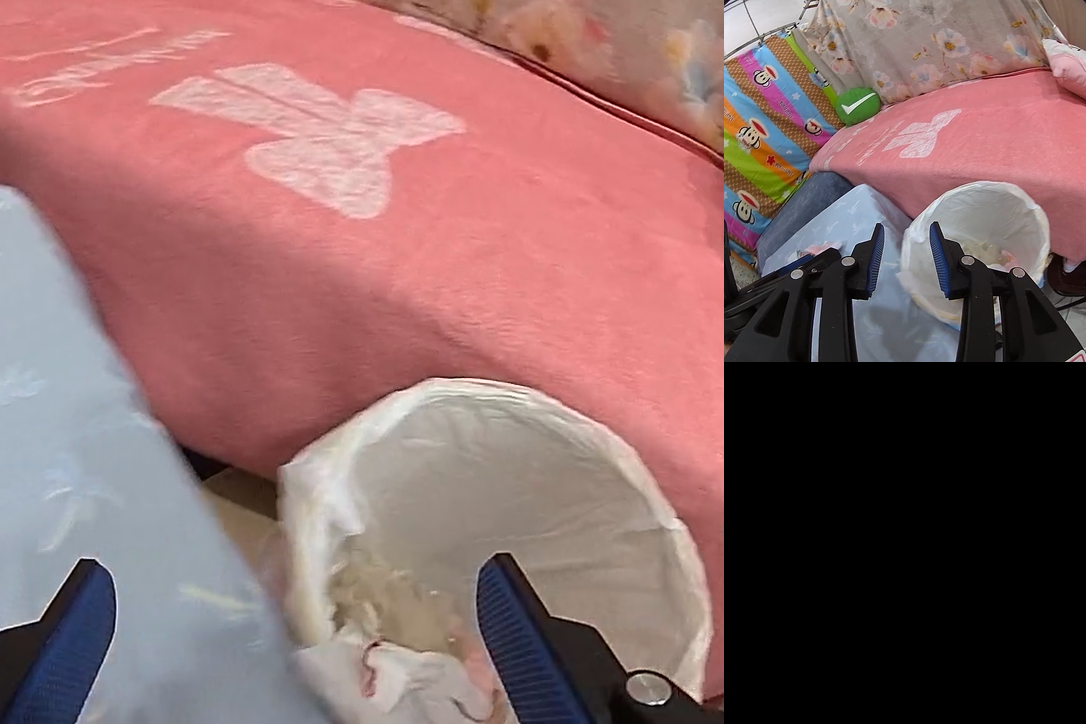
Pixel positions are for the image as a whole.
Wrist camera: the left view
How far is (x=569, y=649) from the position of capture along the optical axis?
8.5 cm

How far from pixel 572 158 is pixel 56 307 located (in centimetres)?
54.0

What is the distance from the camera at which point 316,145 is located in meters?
0.475

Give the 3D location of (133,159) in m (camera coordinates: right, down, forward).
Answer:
(-0.158, -0.145, 0.408)

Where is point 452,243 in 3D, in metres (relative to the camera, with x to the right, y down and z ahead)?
(0.064, -0.083, 0.434)

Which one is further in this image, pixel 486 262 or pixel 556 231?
pixel 556 231

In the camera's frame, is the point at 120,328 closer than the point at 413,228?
No

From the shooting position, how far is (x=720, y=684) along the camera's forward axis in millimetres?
425

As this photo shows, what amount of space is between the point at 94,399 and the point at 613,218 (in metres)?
0.487

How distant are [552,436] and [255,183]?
10.06 inches

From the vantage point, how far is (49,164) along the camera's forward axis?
422 mm

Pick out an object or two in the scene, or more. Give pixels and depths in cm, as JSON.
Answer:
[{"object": "bin", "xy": [557, 499], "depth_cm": 40.2}, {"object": "worktop", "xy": [39, 387], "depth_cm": 29.5}, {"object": "pink bed", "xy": [490, 264], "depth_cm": 43.3}]

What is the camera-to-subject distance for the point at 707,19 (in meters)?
0.711

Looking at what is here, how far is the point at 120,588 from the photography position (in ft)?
0.779

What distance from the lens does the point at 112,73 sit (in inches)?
18.94

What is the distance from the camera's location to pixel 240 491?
21.41 inches

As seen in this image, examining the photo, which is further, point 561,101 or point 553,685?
point 561,101

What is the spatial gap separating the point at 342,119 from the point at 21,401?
37.2 cm
